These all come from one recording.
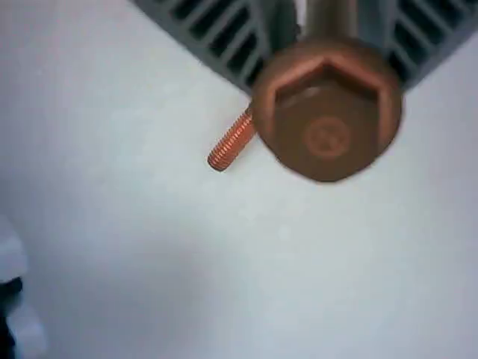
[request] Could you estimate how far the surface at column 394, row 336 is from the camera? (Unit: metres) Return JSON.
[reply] {"result_m": 0.275}
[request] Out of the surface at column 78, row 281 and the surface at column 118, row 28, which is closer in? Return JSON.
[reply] {"result": "surface at column 78, row 281"}
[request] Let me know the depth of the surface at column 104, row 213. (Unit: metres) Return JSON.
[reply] {"result_m": 0.312}
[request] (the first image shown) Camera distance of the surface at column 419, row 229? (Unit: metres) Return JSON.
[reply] {"result_m": 0.297}
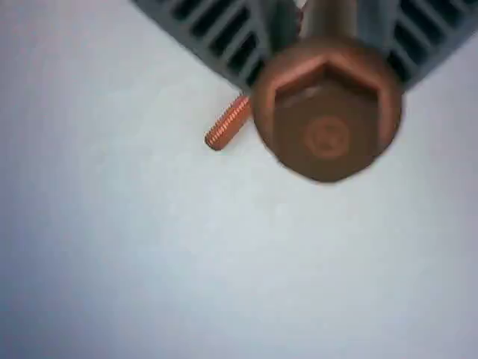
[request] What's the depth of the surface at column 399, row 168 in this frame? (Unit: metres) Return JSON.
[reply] {"result_m": 0.318}
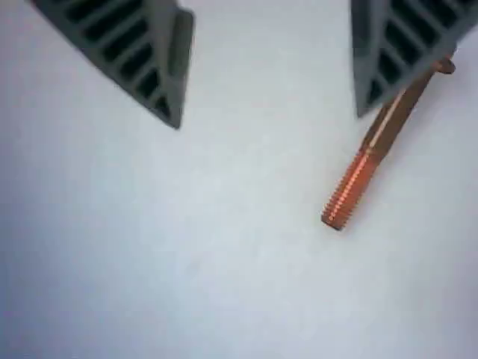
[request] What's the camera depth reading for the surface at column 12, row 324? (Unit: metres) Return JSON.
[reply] {"result_m": 0.275}
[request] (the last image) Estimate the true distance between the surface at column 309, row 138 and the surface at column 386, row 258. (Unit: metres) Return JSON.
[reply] {"result_m": 0.111}
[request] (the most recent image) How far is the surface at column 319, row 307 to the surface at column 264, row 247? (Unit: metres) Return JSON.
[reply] {"result_m": 0.066}
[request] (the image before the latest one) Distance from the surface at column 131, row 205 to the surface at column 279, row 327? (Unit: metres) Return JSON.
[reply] {"result_m": 0.168}
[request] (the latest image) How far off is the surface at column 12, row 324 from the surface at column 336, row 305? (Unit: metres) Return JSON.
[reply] {"result_m": 0.261}
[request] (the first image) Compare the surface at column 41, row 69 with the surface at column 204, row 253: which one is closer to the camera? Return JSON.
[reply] {"result": "surface at column 204, row 253"}
